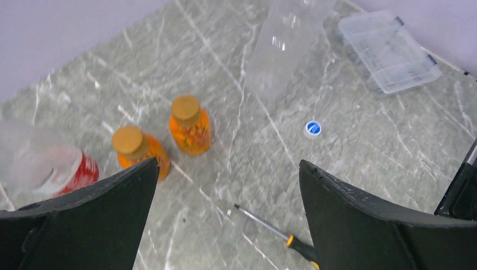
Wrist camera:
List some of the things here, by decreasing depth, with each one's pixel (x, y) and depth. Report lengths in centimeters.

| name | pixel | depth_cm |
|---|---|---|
| clear plastic container | [389, 61] | 50.1 |
| blue and white cap | [312, 129] | 45.2 |
| orange bottle | [190, 128] | 35.2 |
| orange bottle | [132, 146] | 30.7 |
| clear plastic bottle | [37, 161] | 26.2 |

